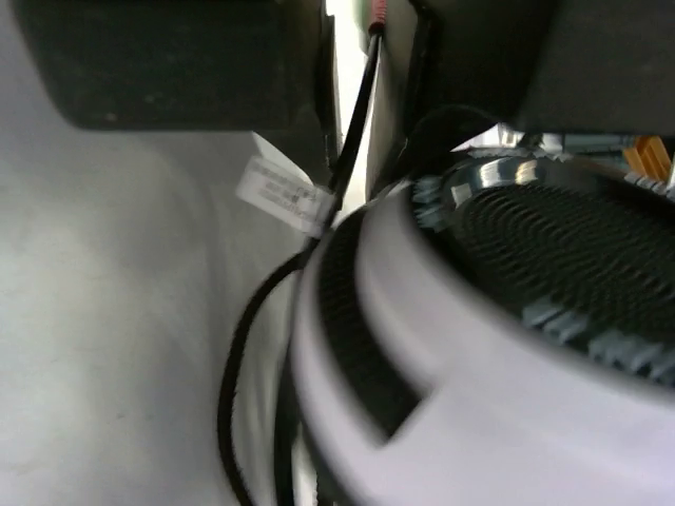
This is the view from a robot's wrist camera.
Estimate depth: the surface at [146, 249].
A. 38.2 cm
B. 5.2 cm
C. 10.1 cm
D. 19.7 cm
C
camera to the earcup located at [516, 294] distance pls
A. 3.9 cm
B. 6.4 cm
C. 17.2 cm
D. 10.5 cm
B
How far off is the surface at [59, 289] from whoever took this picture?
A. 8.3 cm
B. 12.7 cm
A
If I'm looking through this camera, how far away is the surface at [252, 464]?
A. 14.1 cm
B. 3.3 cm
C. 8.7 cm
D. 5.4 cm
A
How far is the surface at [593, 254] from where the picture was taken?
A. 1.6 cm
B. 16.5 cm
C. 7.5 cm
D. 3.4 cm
C
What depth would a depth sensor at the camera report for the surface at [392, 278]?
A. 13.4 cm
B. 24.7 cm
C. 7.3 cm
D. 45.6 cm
C
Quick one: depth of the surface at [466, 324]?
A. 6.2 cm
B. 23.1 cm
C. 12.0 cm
A
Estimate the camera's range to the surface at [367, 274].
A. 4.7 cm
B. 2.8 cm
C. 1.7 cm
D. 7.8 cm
D
